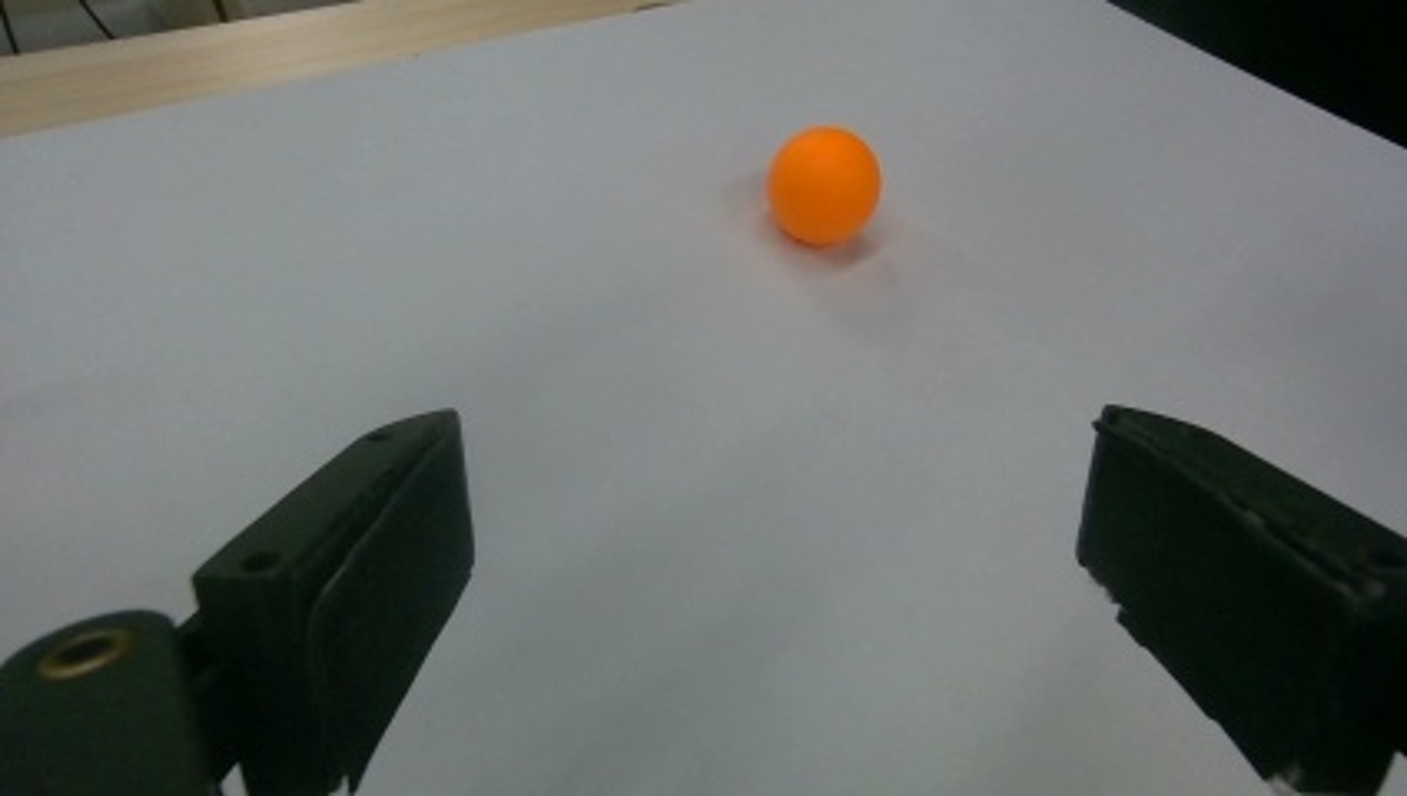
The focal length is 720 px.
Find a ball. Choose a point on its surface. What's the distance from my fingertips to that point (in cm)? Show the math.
Where the fingertips would meet: pixel (765, 446), depth ≈ 11.4 cm
Ball: pixel (821, 187), depth ≈ 24.0 cm
Forward = object depth - fingertip depth = 24.0 - 11.4 = 12.6 cm
Right of the fingertips ≈ 2.9 cm
Down from the fingertips ≈ -7.8 cm
Total distance = sqrt(forward^2 + right^2 + down^2) = sqrt(12.6^2 + 2.9^2 + (-7.8)^2) = 15.1 cm
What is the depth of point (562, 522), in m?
0.184
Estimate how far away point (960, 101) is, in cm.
34.6
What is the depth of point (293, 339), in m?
0.208
